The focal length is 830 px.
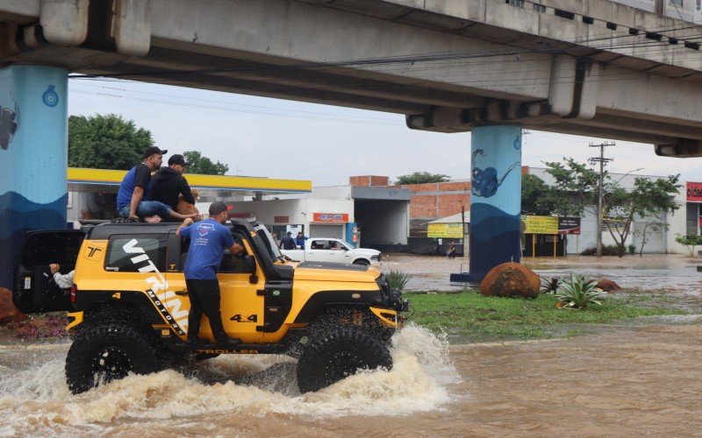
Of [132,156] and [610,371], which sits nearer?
[610,371]

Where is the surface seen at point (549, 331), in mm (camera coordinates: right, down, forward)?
(3478, 1973, 14547)

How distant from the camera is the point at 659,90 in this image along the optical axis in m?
26.3

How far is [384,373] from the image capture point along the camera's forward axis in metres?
8.30

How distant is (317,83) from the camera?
2125 cm

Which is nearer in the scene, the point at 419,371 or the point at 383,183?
the point at 419,371

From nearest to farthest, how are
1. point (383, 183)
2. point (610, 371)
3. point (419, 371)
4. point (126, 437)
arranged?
1. point (126, 437)
2. point (419, 371)
3. point (610, 371)
4. point (383, 183)

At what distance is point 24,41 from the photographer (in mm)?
14852

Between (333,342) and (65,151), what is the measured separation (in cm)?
1020

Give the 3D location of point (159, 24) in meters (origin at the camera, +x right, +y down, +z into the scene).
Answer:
(-3.66, -3.71, 15.88)

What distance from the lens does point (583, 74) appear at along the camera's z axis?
23.8m

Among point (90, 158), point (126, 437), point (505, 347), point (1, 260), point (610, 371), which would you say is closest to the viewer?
point (126, 437)

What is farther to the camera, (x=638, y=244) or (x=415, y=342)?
(x=638, y=244)

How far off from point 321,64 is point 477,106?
7.82 meters

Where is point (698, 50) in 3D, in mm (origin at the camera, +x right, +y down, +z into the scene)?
(10612, -5165, 25422)

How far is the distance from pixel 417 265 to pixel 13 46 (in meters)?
29.2

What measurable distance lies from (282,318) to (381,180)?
2715 inches

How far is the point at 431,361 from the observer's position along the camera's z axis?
35.0 feet

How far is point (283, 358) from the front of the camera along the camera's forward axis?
10.5 metres

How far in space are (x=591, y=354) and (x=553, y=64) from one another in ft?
43.2

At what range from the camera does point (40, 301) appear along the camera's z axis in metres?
9.19

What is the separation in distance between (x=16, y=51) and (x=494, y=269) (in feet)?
38.2

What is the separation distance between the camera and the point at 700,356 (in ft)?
39.3
